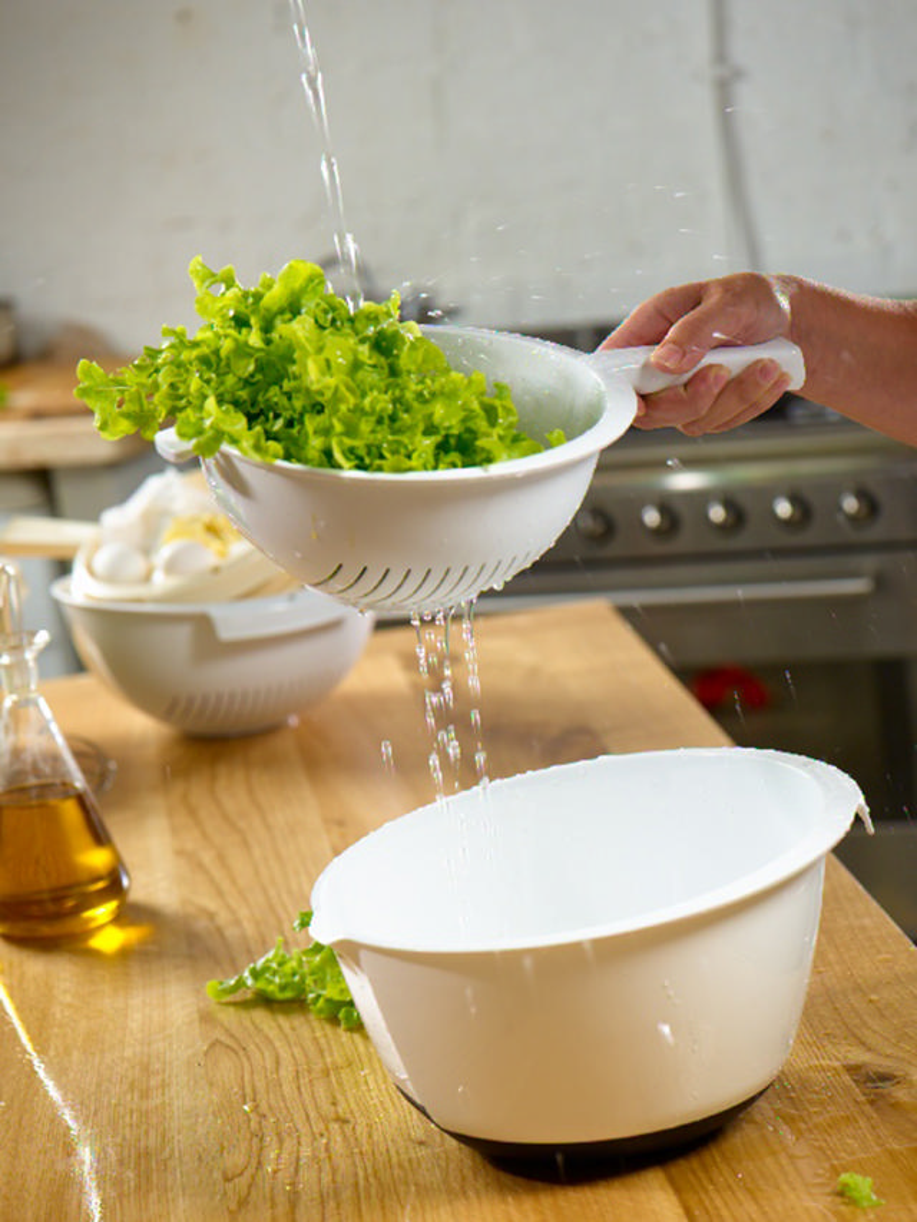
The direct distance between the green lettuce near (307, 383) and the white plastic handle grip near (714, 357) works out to 0.27 metres.
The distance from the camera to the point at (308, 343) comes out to 1.28 metres.
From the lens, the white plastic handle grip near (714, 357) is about 1.42 metres away.
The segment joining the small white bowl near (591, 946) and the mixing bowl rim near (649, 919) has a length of 0.03 metres.
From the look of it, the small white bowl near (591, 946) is 1.15 metres from the camera.
